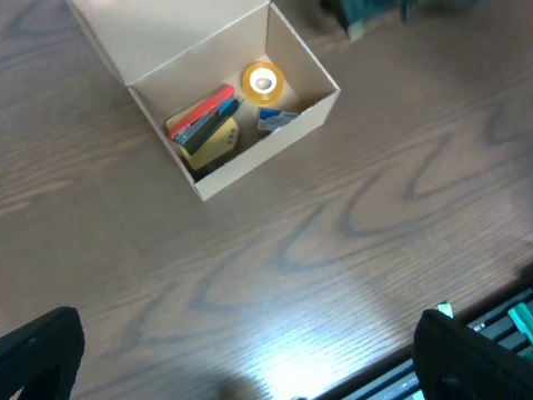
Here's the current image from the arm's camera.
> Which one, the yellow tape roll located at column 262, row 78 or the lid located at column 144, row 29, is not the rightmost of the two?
the lid
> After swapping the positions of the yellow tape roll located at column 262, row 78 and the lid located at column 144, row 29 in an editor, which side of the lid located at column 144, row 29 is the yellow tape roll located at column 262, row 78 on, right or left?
left
